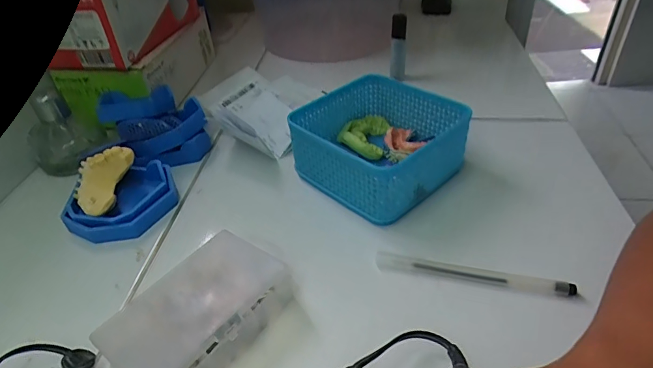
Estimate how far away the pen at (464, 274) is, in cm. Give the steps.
Edge pixels: (376, 259), (577, 292)
Real span parallel to the image plane ≈ 15.3 cm
Span in the image = sqrt((577 - 376)^2 + (292 - 259)^2) = 204 px
Focal length ≈ 430 px
Depth = focal length * real span / span in the image = 430 * 15.3 / 204 = 32.2 cm
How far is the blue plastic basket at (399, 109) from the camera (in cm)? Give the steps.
Edge pixels: (287, 122), (470, 122)
Real span parallel to the image plane ≈ 17.6 cm
Span in the image = 470 - 287 = 183 px
Depth = focal length * real span / span in the image = 430 * 17.6 / 183 = 41.4 cm
